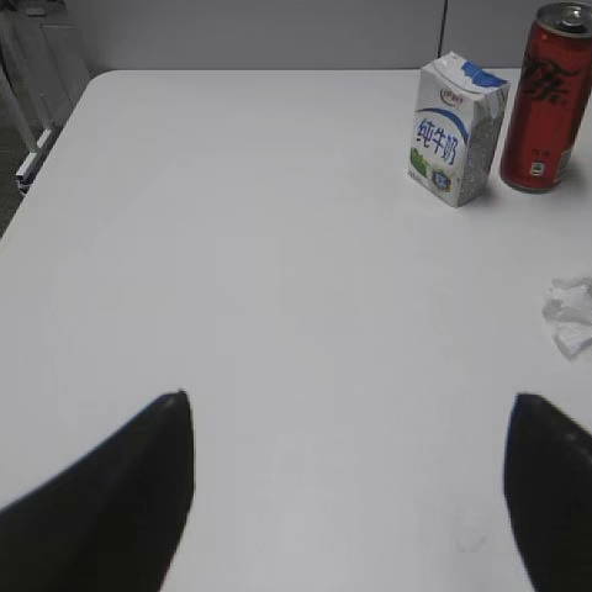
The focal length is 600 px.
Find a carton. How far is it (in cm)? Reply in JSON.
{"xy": [455, 128], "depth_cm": 48.1}
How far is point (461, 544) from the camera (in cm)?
32.8
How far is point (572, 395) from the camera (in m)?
0.39
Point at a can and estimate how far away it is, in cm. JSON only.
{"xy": [553, 95], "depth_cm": 46.5}
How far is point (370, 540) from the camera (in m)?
0.33
